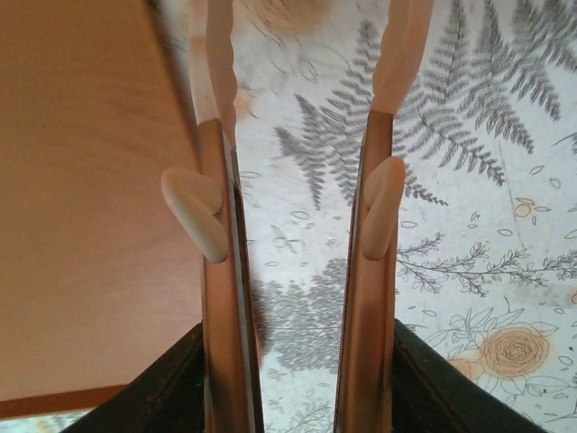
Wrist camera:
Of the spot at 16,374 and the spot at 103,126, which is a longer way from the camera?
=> the spot at 16,374
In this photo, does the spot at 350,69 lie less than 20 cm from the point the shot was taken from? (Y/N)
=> Y
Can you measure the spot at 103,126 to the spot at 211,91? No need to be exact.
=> 12 cm
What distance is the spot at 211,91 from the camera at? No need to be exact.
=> 9 cm
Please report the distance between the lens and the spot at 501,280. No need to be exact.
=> 20 cm
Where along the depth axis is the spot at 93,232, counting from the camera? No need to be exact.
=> 21 cm
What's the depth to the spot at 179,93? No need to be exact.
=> 18 cm
